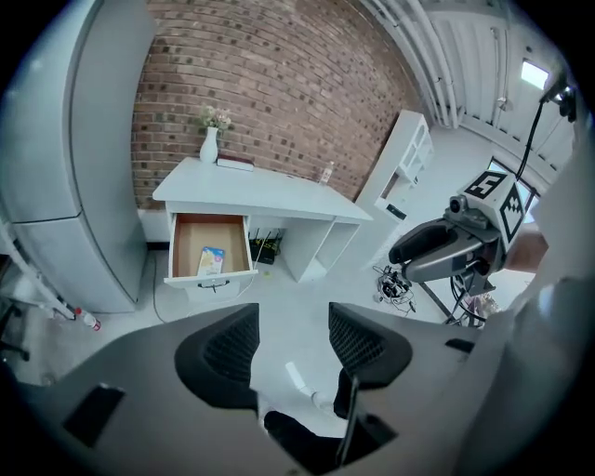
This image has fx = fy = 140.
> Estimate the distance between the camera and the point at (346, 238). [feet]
4.0 feet
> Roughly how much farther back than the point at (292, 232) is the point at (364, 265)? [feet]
1.3 feet
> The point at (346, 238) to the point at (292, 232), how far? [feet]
1.7 feet
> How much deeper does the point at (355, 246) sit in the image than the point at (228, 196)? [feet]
4.5 feet
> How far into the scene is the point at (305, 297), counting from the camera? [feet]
3.9 feet
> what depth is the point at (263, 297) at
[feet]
3.5 feet
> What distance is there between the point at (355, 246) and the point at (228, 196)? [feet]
5.8 feet
